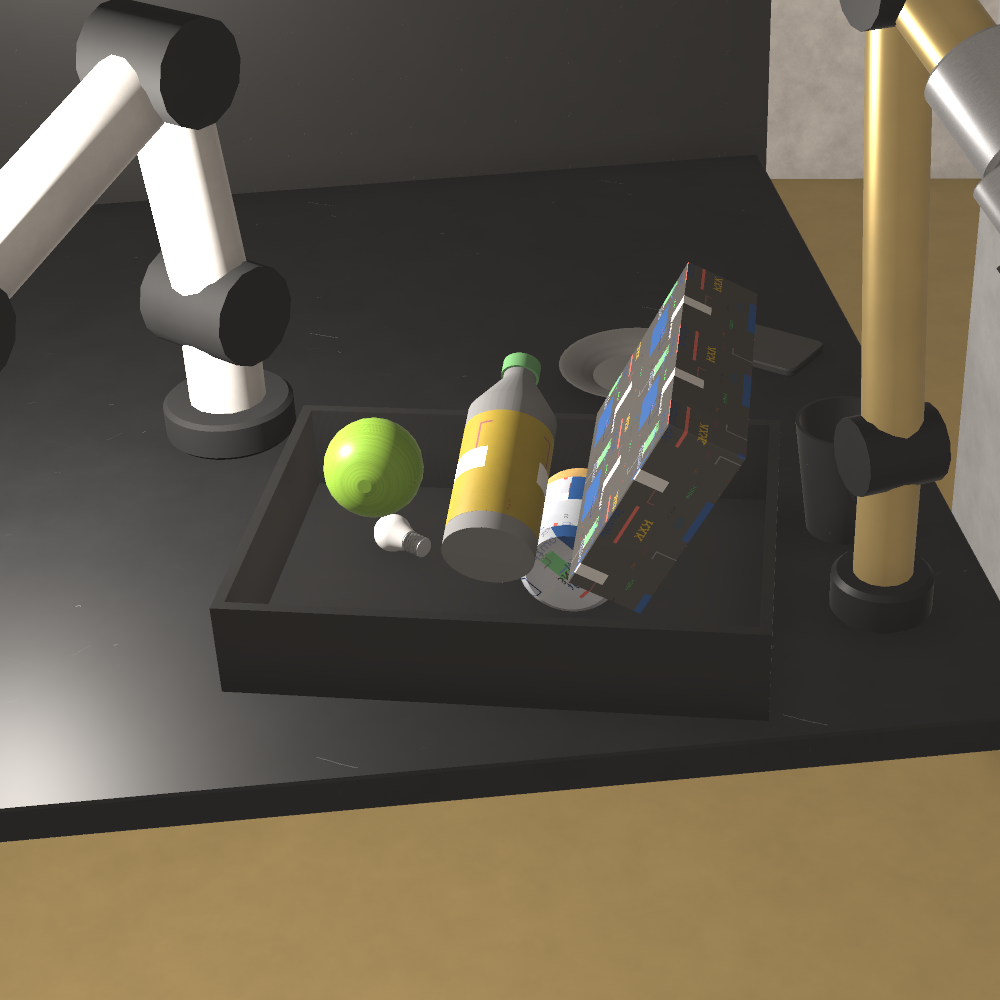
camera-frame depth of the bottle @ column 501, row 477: 1.43 m
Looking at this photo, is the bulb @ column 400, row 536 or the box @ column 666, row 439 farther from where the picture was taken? the bulb
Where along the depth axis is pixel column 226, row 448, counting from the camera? 1.71 m
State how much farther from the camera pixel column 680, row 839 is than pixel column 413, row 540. 0.79 m
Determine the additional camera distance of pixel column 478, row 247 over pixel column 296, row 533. 0.48 m
